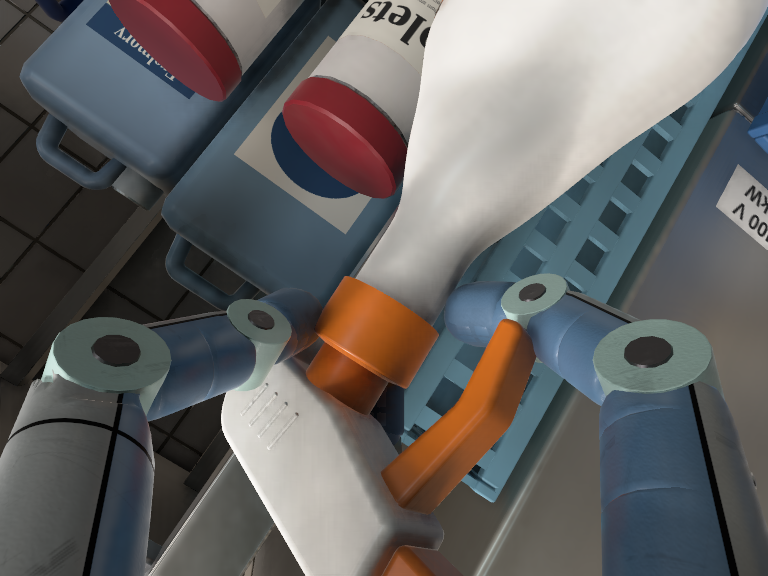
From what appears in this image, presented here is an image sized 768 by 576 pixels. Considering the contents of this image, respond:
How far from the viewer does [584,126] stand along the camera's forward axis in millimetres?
110

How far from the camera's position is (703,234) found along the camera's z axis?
1.004 ft

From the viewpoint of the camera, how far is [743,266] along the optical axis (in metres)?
0.31

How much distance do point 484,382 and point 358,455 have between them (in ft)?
0.11

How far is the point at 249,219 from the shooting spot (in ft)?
1.39

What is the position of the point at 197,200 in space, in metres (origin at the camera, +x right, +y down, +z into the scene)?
(-0.182, -0.085, 0.416)

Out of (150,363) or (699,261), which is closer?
(150,363)

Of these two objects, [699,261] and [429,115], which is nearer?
[429,115]

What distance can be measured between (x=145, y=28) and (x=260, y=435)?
13.99 inches

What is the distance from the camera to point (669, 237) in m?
0.30

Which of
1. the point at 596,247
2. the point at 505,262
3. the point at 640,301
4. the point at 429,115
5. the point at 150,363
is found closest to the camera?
the point at 150,363

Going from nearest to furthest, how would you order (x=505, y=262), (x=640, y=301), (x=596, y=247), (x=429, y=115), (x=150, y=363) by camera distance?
(x=150, y=363), (x=429, y=115), (x=505, y=262), (x=640, y=301), (x=596, y=247)

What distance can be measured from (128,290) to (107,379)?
919mm

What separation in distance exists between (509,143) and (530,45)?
0.095 ft

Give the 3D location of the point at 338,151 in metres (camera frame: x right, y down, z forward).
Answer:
(-0.034, -0.102, 0.317)

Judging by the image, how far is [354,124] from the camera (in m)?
0.28

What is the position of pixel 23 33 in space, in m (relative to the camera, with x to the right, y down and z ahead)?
(-0.717, -0.506, 0.847)

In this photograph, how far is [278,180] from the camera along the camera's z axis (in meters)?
0.43

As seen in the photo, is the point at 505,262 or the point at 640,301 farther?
the point at 640,301

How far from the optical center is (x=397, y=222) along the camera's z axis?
12.4cm

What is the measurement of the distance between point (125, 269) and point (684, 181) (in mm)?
922

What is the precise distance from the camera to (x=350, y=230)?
17.55 inches

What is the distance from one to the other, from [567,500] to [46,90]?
0.56 m
